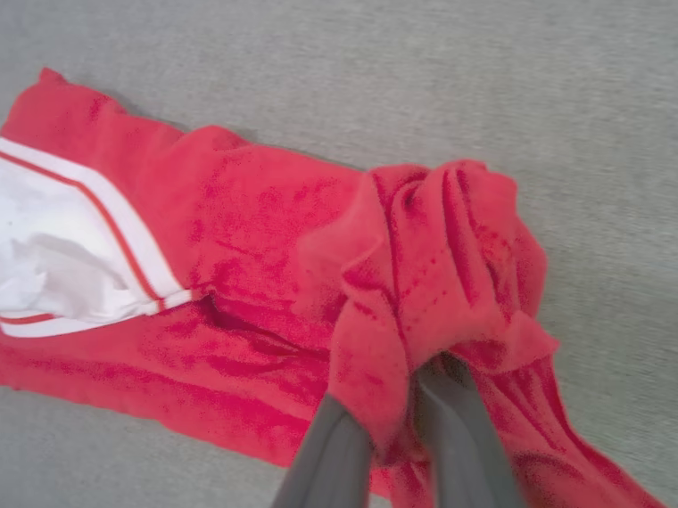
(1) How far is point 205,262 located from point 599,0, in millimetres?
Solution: 217 mm
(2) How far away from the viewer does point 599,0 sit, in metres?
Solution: 0.187 m
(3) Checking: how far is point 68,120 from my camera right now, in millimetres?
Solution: 249 mm
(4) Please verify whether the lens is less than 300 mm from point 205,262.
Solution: yes
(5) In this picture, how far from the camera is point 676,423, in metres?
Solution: 0.146 m
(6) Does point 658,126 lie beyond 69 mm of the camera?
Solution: yes
